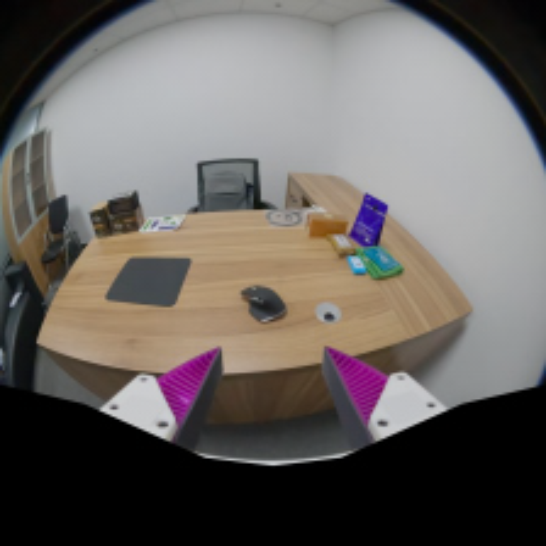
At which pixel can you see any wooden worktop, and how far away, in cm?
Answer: x=147, y=330, 43.9 cm
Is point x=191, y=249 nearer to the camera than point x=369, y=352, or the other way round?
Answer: Point x=369, y=352 is in front.
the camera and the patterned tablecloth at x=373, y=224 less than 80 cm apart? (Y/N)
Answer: I can't answer that: there isn't a patterned tablecloth in the photo.
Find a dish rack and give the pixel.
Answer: I can't find the dish rack in this picture.
